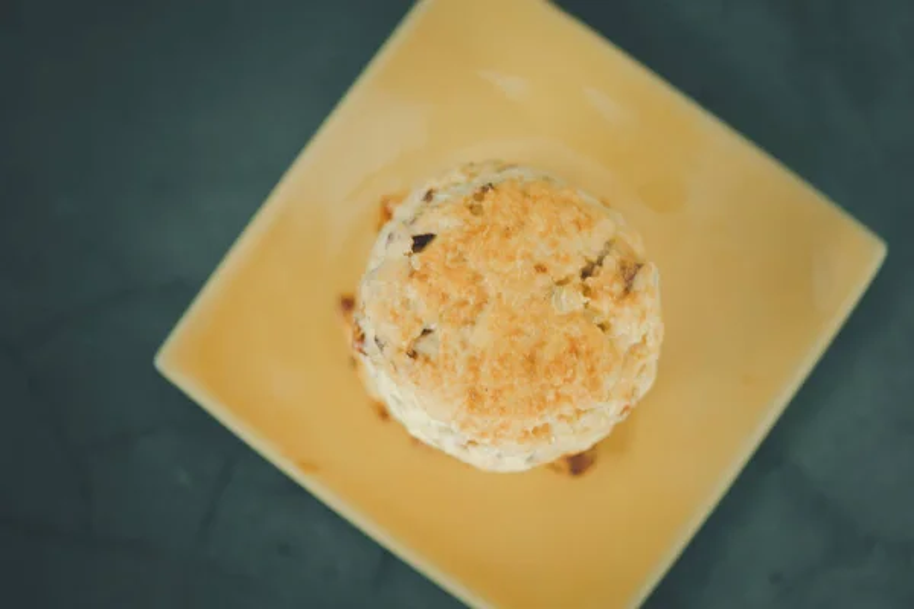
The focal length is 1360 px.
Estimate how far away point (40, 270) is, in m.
0.360
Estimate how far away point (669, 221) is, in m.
0.328
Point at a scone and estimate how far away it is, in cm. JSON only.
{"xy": [506, 317], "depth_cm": 29.4}
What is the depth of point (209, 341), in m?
0.320
